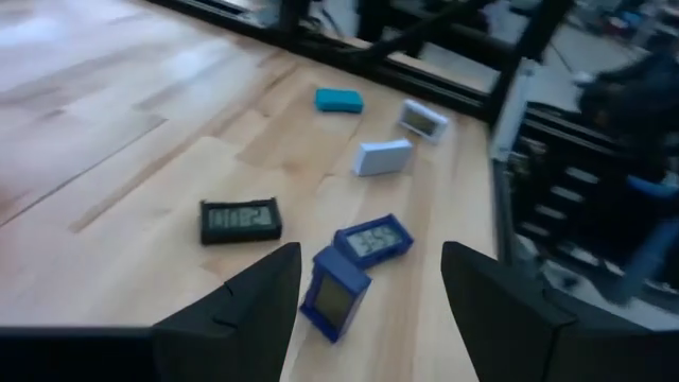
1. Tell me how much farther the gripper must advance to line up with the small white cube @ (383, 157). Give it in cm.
25.6
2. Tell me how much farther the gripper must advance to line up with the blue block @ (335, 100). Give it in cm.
36.5
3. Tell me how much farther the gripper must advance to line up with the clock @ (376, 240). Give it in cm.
16.1
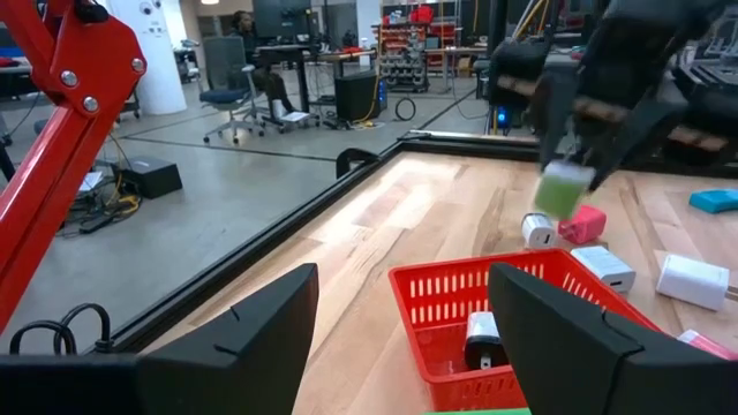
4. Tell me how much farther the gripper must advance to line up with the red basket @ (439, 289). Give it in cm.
17.1
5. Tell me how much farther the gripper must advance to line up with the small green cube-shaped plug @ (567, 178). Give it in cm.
15.7
